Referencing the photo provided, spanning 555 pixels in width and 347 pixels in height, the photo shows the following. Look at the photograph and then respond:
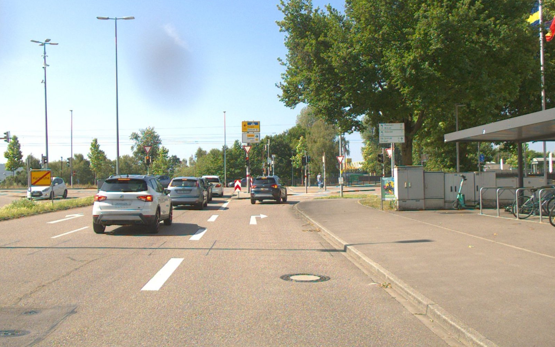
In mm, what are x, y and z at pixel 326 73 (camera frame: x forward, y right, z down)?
(23419, 2056, -4010)

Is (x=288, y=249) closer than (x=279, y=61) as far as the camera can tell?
Yes

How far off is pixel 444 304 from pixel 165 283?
395cm

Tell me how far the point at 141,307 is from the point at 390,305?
3.00 metres

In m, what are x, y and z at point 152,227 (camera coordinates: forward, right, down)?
(14.79, -3.34, 1.37)

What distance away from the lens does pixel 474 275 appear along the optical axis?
26.0 ft

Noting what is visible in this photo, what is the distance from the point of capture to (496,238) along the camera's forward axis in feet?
39.0

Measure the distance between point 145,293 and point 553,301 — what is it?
16.2 ft

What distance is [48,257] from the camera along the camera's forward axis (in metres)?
10.6

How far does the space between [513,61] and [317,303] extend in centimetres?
1810

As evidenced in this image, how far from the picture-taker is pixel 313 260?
33.9 ft

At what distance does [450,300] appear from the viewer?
6.51m

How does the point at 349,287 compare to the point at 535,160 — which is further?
the point at 535,160

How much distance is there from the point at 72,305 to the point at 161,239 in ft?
24.2

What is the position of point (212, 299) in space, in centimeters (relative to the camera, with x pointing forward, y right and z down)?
(703, -82, 152)

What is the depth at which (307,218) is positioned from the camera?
20642mm

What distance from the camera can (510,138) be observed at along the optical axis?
18.7 m

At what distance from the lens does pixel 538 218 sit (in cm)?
1581

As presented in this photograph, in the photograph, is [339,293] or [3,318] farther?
[339,293]

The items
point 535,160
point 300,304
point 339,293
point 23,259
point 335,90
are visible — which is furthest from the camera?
point 535,160

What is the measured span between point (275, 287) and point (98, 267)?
3.43 m

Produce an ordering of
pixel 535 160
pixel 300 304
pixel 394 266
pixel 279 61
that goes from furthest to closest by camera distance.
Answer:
pixel 535 160
pixel 279 61
pixel 394 266
pixel 300 304

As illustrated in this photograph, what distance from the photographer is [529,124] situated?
14.4 metres
